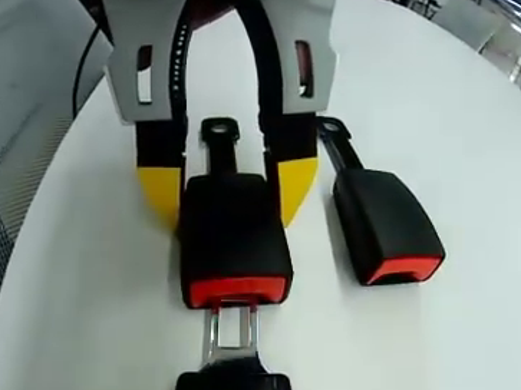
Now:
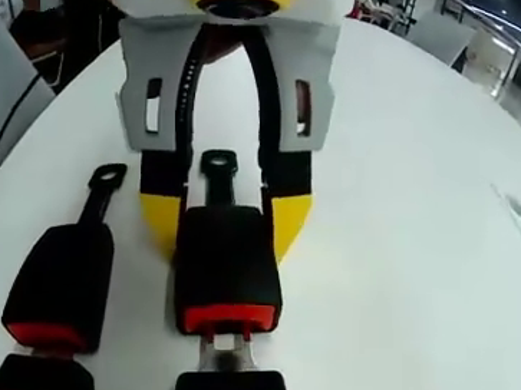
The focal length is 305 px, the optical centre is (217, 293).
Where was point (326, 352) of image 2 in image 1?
[449, 308]
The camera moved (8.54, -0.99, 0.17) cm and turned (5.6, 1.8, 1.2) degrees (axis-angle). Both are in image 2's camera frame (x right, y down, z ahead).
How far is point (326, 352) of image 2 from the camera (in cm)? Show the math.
In image 1: (449, 308)
Lens distortion: too large to triangulate
Estimated depth ≈ 15.5 cm
